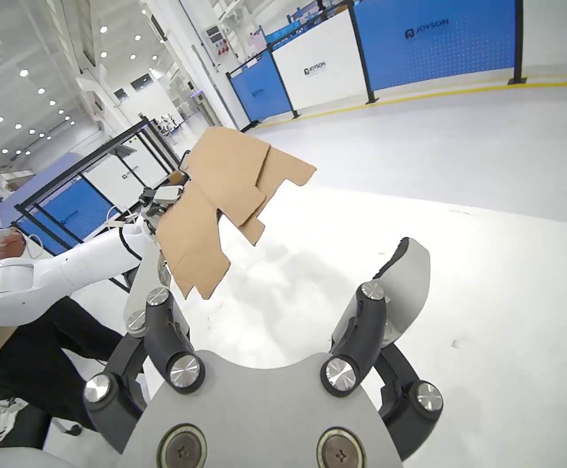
### Does the spot at x=397, y=157 appear closer to the camera than the spot at x=256, y=118 in this picture? Return a boolean.
True

### What is the depth value of the spot at x=429, y=56?
1.99 metres

### Say the depth of the spot at x=377, y=36.
2.17 metres

